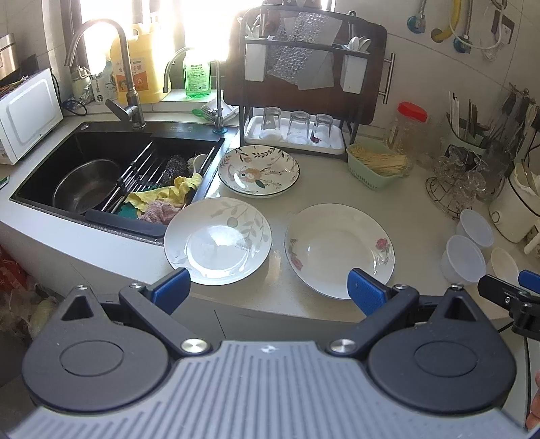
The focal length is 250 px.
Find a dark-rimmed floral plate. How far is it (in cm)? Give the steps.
Position in the image: (258, 170)
Edges: (218, 170), (299, 170)
Apparent size = 299 - 218 = 81 px
Physical size ≈ 18.5 cm
Depth = focal length * physical size / apparent size = 250 * 18.5 / 81 = 57.1 cm
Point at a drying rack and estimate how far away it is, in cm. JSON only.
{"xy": [296, 101], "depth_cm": 63.3}
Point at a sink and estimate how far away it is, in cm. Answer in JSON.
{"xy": [111, 169], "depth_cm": 79.8}
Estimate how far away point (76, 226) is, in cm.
44.4
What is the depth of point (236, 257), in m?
0.43
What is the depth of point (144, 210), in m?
0.59
